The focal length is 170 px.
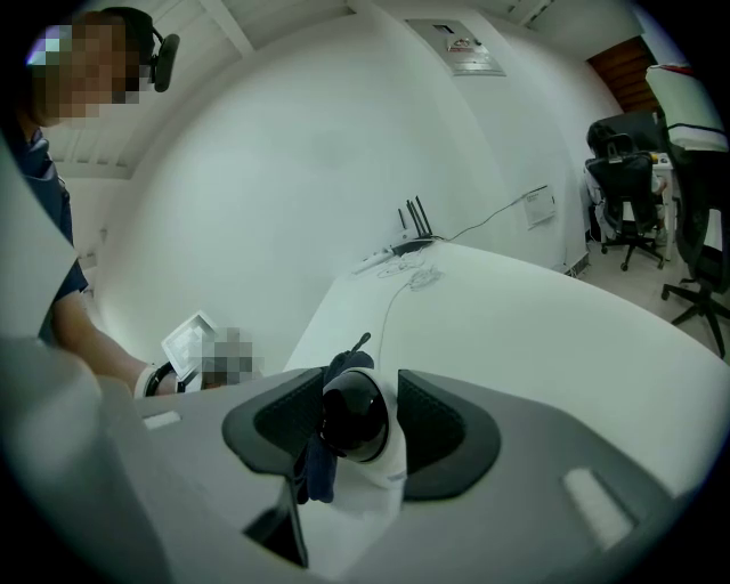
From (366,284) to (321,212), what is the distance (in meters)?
0.557

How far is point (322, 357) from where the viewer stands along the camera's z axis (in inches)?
13.87

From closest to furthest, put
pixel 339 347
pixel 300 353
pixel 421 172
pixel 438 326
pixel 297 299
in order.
pixel 438 326
pixel 339 347
pixel 300 353
pixel 421 172
pixel 297 299

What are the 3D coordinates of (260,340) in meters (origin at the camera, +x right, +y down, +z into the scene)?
(-0.790, 0.424, 1.194)

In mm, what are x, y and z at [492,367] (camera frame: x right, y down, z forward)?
(154, 97, 164)

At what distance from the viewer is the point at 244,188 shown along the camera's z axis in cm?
86.7

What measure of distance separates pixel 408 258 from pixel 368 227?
39.6cm

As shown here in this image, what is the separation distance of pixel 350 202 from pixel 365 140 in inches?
14.88

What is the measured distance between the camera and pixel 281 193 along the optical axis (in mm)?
890

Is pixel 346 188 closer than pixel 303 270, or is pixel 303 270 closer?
pixel 346 188

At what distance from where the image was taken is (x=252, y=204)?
902mm

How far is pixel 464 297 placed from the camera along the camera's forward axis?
1.018 ft

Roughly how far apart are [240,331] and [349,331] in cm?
123.1

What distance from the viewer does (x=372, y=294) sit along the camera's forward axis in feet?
1.792

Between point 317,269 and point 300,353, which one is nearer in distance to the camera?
point 300,353

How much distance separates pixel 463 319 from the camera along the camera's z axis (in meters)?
0.260

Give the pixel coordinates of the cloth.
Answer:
(319, 470)

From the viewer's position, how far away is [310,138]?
79.4 cm
